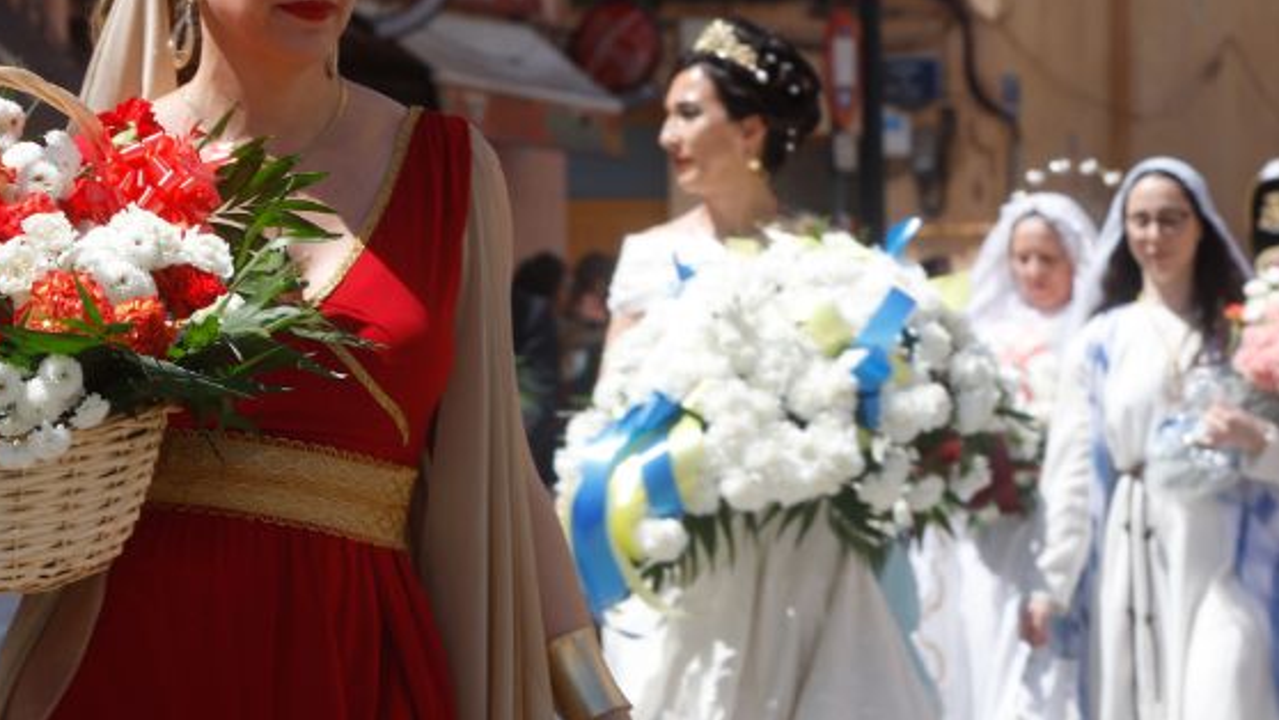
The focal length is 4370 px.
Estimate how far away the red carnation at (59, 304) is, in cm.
455.9
